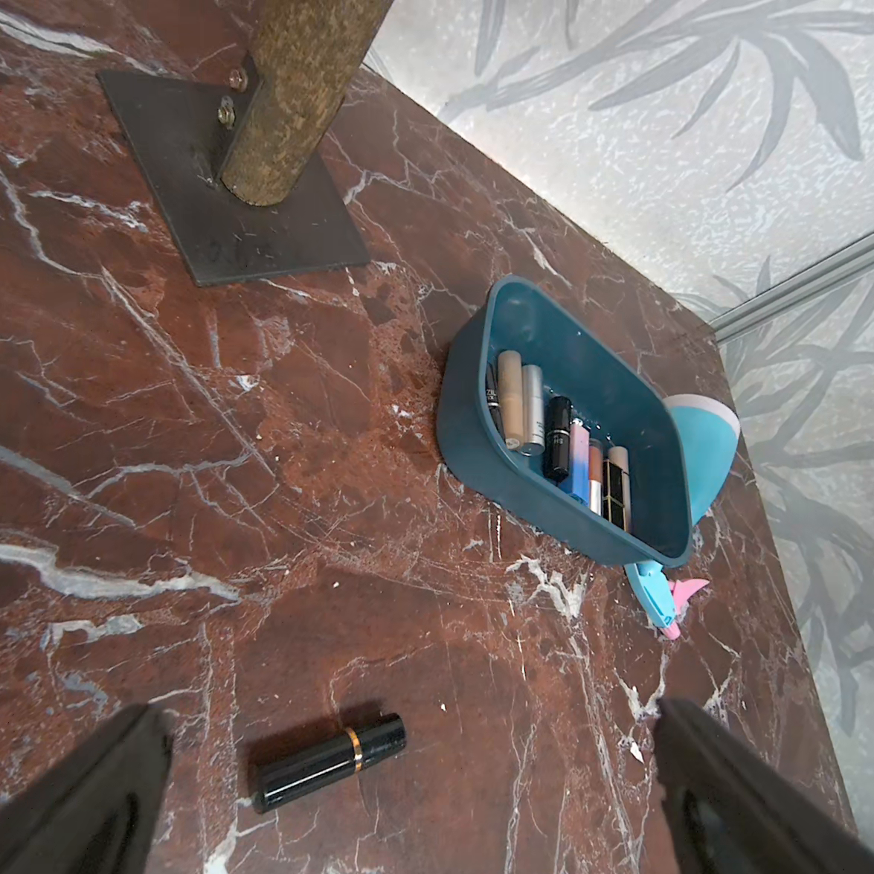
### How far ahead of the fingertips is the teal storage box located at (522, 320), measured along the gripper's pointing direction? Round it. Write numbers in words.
Thirty-six centimetres

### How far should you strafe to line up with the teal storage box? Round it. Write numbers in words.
Right ten centimetres

